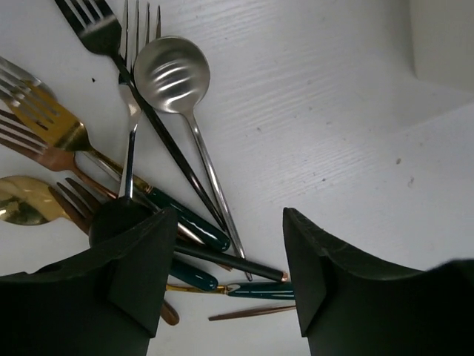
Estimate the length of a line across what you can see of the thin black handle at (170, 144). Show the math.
True size ≈ 15.2 cm
Edges: (113, 55), (224, 229)
Size in the image = √((224 − 113)² + (229 − 55)²) = 206 px
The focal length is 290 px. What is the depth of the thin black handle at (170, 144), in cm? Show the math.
Distance = focal length × true size / size in the image = 290 × 15.2 / 206 = 21.4 cm
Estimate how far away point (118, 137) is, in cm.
20.9
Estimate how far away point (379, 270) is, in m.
0.068
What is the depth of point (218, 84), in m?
0.208
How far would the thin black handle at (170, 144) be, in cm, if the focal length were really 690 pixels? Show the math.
Distance = focal length × true size / size in the image = 690 × 15.2 / 206 = 50.9 cm
